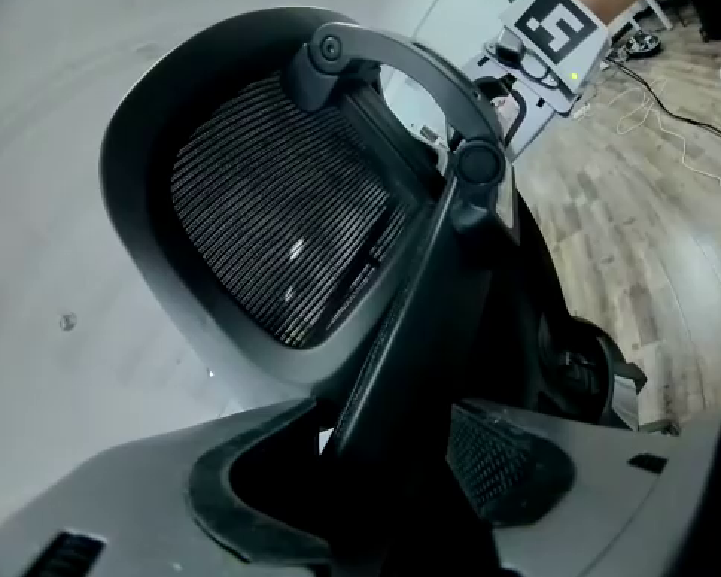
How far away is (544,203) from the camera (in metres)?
1.91

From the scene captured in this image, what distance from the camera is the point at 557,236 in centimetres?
154.3

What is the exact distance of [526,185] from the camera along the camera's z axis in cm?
239.2

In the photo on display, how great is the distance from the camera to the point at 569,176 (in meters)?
1.64

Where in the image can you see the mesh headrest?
(271,212)

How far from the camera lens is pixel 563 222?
1.53 m
